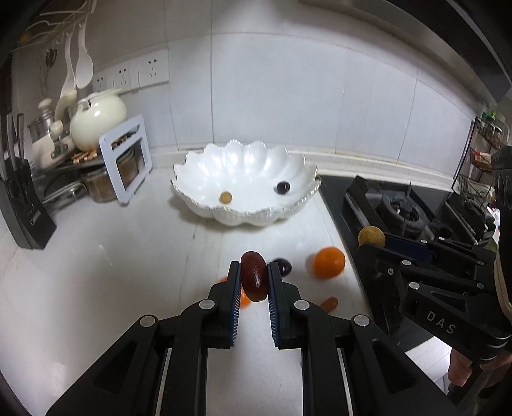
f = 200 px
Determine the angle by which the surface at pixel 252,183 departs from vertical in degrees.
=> 87°
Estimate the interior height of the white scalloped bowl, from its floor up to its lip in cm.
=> 6 cm
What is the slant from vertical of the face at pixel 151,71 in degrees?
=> 0°
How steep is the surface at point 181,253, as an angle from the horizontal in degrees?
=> 0°
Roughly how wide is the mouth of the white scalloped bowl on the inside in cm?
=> 27 cm
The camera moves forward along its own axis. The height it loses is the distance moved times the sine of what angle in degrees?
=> 38°
